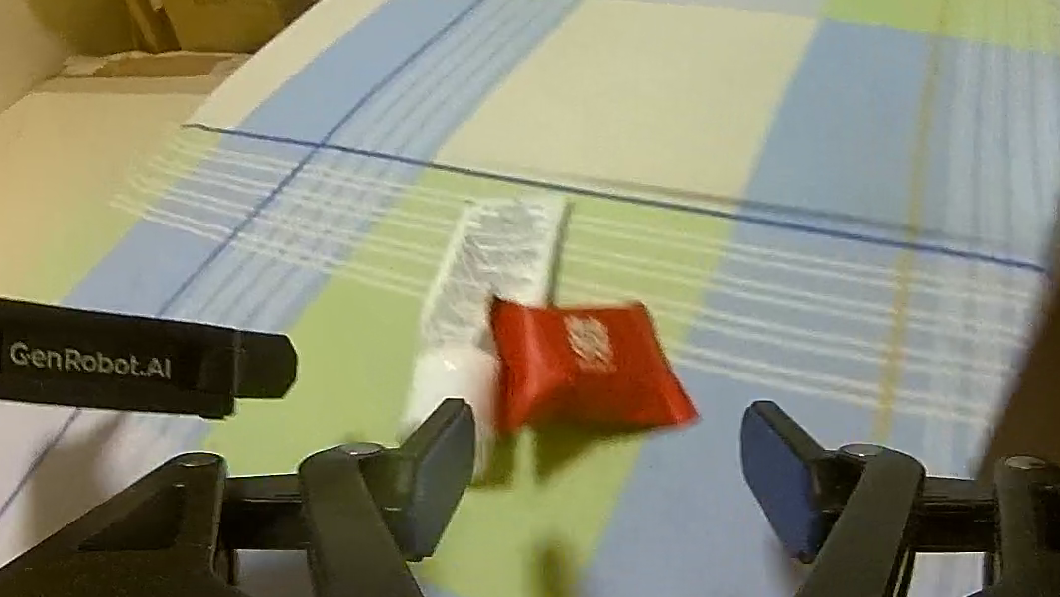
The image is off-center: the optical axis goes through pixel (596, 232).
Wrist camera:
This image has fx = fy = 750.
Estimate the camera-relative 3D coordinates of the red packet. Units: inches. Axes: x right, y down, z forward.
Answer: (-0.4, 1.4, 8.1)
